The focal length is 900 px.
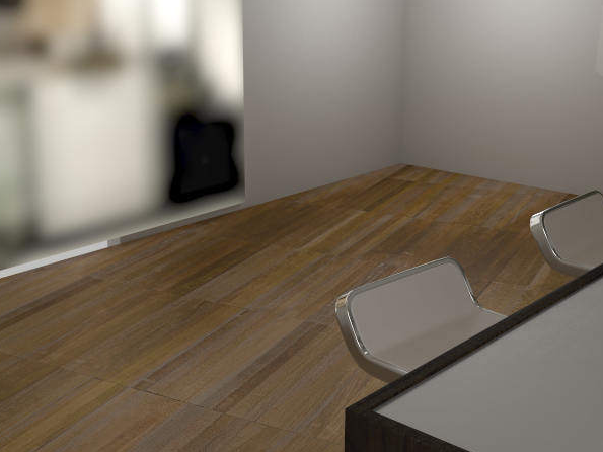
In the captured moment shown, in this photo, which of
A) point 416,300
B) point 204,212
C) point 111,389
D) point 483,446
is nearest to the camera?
point 483,446

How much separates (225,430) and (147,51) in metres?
2.49

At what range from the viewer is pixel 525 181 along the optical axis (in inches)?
246

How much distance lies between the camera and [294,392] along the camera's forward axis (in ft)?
10.9

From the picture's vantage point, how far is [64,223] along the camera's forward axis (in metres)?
4.64

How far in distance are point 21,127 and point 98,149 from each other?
491 mm

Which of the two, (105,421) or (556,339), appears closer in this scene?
(556,339)

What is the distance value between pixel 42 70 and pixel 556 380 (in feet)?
12.7

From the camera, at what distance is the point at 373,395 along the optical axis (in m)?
0.88

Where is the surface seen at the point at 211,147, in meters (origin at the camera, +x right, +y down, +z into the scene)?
(-0.54, -0.47, 5.34)

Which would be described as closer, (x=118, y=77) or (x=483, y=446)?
(x=483, y=446)

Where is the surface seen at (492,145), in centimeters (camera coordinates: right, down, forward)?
(133, -57, 636)

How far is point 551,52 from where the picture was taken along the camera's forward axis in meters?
5.92

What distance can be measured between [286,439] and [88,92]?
2.36m

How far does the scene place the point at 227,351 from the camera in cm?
365

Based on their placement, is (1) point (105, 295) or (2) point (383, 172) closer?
(1) point (105, 295)

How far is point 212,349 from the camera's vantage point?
367cm

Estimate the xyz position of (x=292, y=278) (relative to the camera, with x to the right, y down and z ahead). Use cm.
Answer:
(-5, 26, 447)

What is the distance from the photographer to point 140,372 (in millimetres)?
3457

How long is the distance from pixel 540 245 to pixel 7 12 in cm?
283

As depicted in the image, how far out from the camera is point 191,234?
16.9ft

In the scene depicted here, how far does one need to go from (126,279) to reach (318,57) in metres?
2.27

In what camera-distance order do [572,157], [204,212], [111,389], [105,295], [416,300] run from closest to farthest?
[416,300], [111,389], [105,295], [204,212], [572,157]
